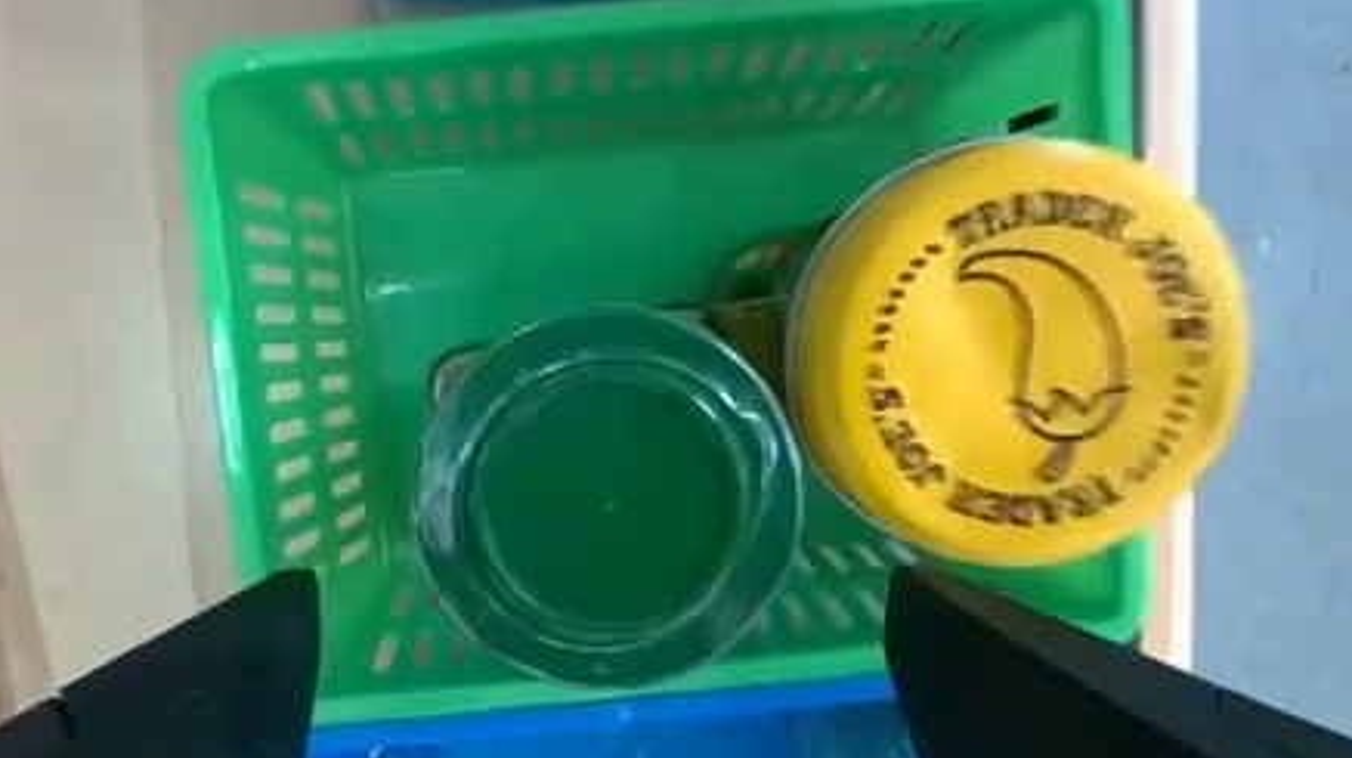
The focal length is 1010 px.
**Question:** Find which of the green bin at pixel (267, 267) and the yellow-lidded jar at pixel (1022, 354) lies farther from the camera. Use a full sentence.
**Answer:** For the green bin at pixel (267, 267) versus the yellow-lidded jar at pixel (1022, 354), the deeper object is the green bin.

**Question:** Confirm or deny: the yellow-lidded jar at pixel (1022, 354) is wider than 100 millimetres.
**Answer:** nope

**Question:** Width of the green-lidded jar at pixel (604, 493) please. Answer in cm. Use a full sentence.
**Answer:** From the image, the width of the green-lidded jar at pixel (604, 493) is estimated at 4.4 centimetres.

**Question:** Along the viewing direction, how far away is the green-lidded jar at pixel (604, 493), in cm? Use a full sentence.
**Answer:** The green-lidded jar at pixel (604, 493) sits 11.5 centimetres from the camera.

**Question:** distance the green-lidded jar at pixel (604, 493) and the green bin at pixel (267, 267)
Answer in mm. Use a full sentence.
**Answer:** Taking depth into account, the green-lidded jar at pixel (604, 493) and the green bin at pixel (267, 267) are 91 millimetres apart.

